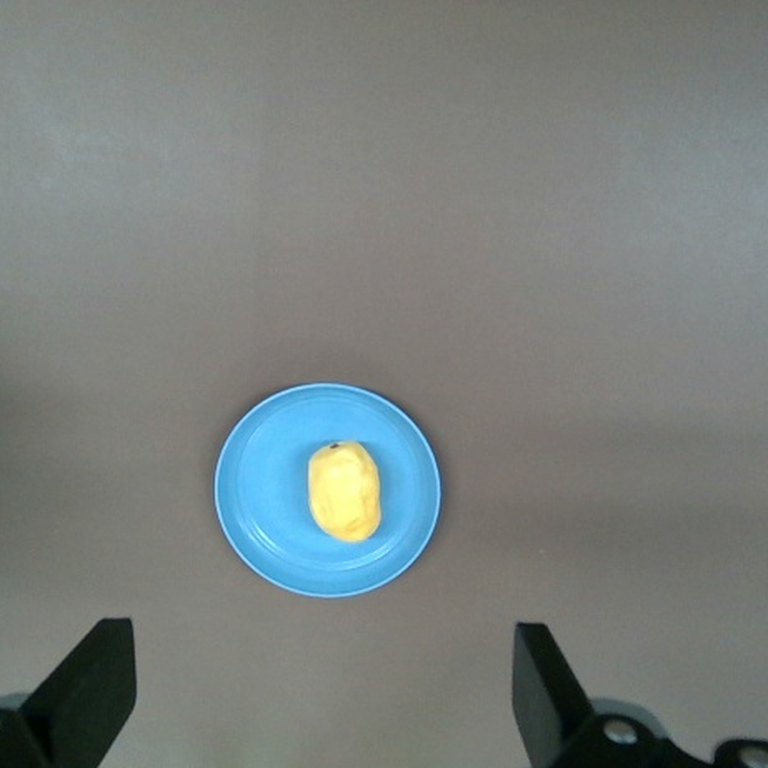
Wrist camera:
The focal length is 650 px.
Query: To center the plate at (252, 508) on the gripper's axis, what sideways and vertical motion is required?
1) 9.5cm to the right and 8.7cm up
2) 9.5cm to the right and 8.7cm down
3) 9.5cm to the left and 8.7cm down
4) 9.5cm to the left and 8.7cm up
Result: 3
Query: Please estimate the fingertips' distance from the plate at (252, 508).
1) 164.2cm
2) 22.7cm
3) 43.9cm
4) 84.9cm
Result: 3
